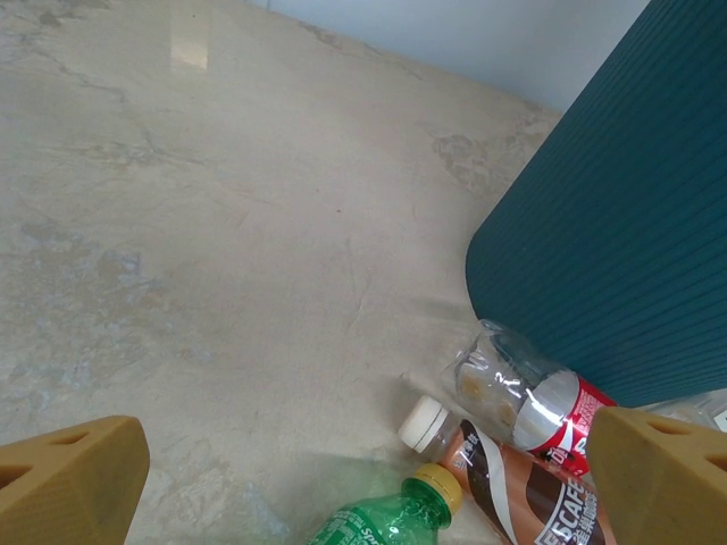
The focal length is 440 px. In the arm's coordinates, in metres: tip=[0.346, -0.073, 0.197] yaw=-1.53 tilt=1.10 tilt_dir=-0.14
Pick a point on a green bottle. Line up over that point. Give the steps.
Green bottle: at (410, 517)
Going straight down, the gripper lands at: (247, 518)
Gap right in the picture ≈ 0.076 m
Gap up in the picture ≈ 0.001 m
Picture right, in the arm's axes = (cos(yaw), sin(yaw)) = (cos(-1.53), sin(-1.53)) = (0.041, -0.999)
Picture up, in the arm's axes = (-sin(yaw), cos(yaw)) = (0.999, 0.041)
Move = gap right · picture right + gap up · picture up = 0.076 · (0.041, -0.999) + 0.001 · (0.999, 0.041) = (0.004, -0.076) m
Goal = tip + move = (0.346, -0.073) + (0.004, -0.076) = (0.350, -0.149) m
Distance to move = √(0.004² + (-0.076)²) = 0.076 m
Lined up before the move (within 0.02 m)? 0.076 ≥ 0.02, so no
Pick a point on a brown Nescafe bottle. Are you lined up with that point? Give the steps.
Brown Nescafe bottle: at (536, 504)
Going straight down, the gripper lands at: (247, 518)
Gap right in the picture ≈ 0.146 m
Gap up in the picture ≈ 0.008 m
Picture right, in the arm's axes = (cos(yaw), sin(yaw)) = (cos(-1.53), sin(-1.53)) = (0.041, -0.999)
Picture up, in the arm's axes = (-sin(yaw), cos(yaw)) = (0.999, 0.041)
Move = gap right · picture right + gap up · picture up = 0.146 · (0.041, -0.999) + 0.008 · (0.999, 0.041) = (0.014, -0.146) m
Goal = tip + move = (0.346, -0.073) + (0.014, -0.146) = (0.360, -0.219) m
Distance to move = √(0.014² + (-0.146)²) = 0.147 m
Lined up (within 0.02 m)? 0.147 ≥ 0.02, so no
